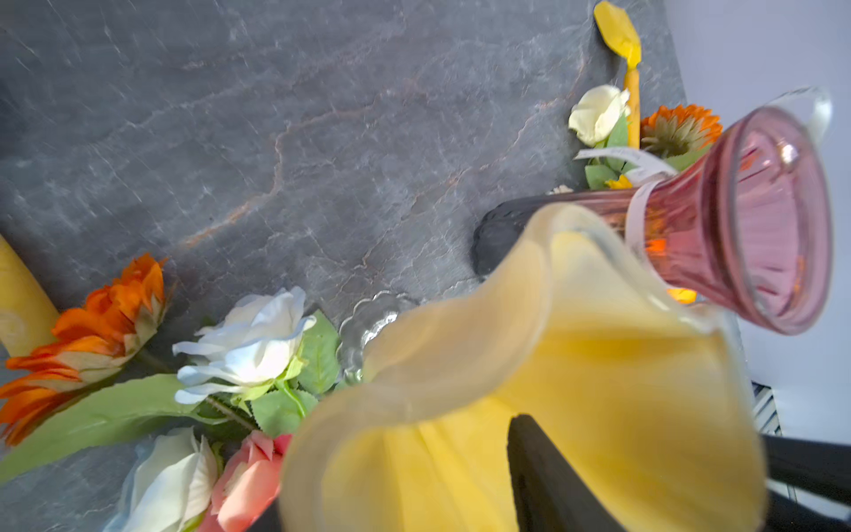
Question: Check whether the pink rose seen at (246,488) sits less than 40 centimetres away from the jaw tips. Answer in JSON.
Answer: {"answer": true}

